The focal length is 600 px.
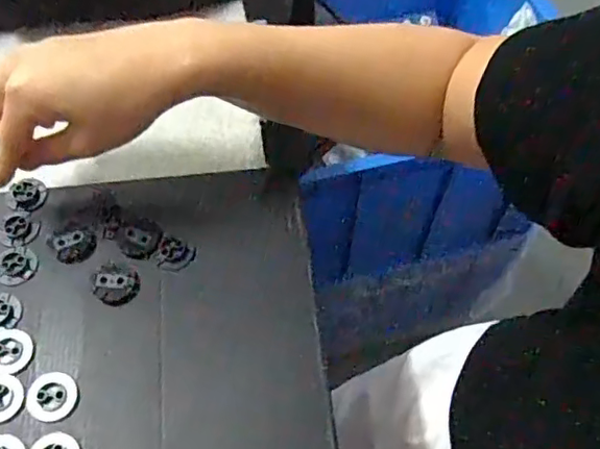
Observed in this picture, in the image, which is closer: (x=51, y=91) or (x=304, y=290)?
(x=51, y=91)

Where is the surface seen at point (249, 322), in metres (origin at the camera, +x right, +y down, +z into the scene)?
(-0.032, 0.062, 0.367)

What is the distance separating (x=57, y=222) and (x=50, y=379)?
0.110 m

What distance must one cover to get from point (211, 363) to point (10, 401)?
0.386 feet

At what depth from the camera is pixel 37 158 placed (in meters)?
0.369

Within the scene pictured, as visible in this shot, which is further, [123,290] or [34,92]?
[123,290]

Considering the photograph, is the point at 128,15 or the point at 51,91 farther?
the point at 128,15

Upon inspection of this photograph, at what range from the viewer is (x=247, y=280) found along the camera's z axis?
381 millimetres

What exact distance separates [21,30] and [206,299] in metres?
0.302

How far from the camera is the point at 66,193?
0.403m

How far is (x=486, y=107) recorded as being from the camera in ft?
1.211

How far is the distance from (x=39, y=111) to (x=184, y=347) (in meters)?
0.159

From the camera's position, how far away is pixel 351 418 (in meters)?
0.541

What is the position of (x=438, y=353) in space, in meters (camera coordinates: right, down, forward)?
(0.126, 0.120, 0.545)

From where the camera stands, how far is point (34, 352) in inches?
13.59

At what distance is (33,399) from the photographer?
12.91 inches

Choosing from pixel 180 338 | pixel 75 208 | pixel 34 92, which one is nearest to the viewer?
pixel 34 92

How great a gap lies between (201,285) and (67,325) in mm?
86

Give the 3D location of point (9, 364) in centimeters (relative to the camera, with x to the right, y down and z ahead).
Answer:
(-17.3, 8.3, 33.9)

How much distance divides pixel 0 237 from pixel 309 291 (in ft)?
0.683

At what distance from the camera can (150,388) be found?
342mm

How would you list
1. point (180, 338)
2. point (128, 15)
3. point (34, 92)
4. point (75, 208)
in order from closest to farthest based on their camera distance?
point (34, 92) → point (180, 338) → point (75, 208) → point (128, 15)

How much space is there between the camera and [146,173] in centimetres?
43.9
